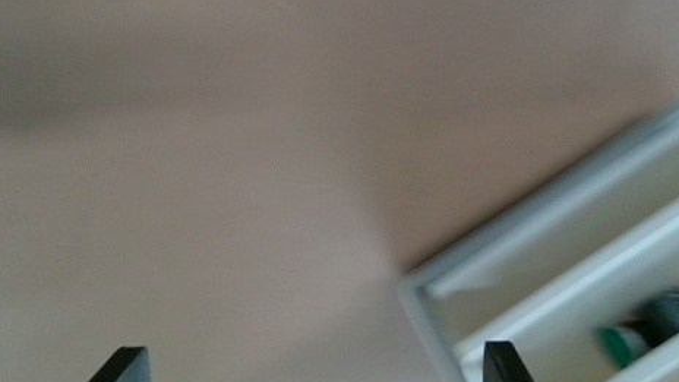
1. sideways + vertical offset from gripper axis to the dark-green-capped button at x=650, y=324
239mm to the right; 103mm down
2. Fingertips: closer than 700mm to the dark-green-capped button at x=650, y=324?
yes
